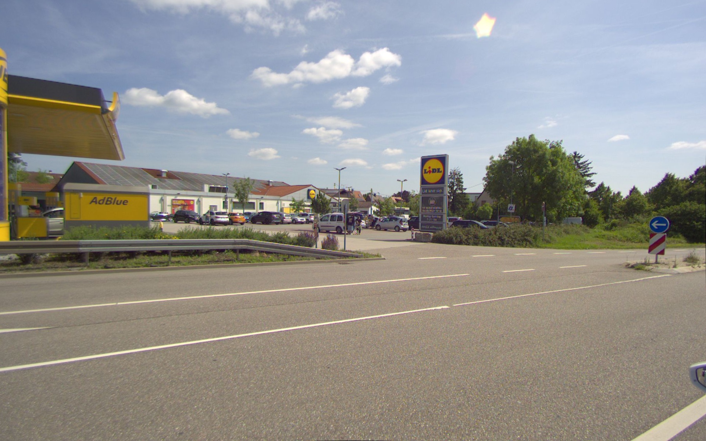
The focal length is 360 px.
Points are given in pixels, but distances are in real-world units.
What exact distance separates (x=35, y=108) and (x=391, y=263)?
14.6 meters

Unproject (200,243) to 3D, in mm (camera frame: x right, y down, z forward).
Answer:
(-4779, 616, 11182)

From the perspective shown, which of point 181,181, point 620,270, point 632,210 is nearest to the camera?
point 620,270

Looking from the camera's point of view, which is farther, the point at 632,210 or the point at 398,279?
the point at 632,210

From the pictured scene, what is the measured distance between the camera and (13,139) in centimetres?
2067

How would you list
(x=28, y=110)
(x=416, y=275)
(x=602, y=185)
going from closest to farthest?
(x=416, y=275) → (x=28, y=110) → (x=602, y=185)

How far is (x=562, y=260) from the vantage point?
14038 millimetres

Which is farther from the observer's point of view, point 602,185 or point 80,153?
point 602,185

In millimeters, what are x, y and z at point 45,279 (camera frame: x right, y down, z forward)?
(-7163, 1250, 8349)

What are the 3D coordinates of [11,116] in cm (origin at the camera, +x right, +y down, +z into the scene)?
(-1443, -431, 1518)

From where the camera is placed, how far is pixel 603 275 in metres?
10.3

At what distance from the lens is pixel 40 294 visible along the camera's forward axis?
6838mm

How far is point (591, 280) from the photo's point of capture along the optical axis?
30.6 ft

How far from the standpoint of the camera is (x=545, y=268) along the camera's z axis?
1174 cm

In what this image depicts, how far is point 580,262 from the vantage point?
44.2 feet

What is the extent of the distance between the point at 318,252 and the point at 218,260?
3508 millimetres

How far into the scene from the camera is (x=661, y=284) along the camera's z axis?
887cm

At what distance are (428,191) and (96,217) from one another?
65.3ft

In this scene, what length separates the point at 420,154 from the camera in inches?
1053

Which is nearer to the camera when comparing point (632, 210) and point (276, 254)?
point (276, 254)

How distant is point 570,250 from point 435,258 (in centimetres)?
989

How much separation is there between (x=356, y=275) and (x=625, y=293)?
6102mm

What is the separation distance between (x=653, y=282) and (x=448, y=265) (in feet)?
17.3
